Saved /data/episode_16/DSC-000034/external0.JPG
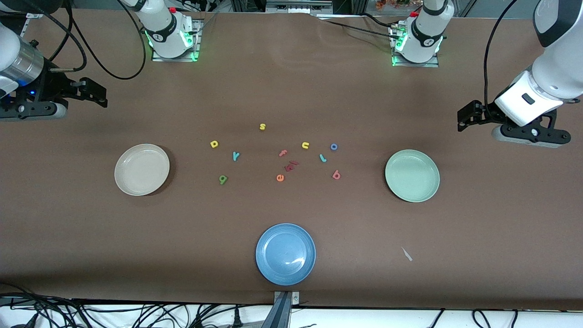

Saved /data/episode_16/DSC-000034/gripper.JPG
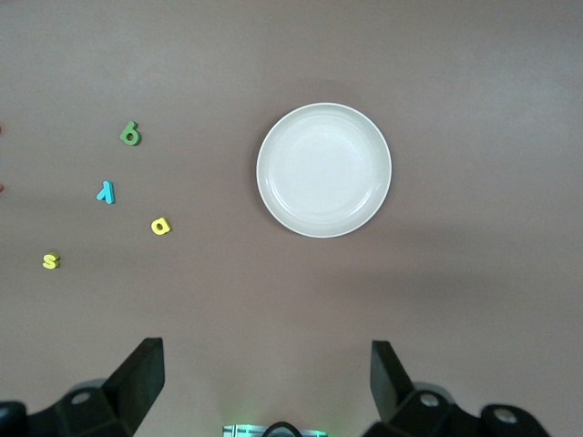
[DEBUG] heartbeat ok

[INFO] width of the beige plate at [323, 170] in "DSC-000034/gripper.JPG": 20.0 cm.
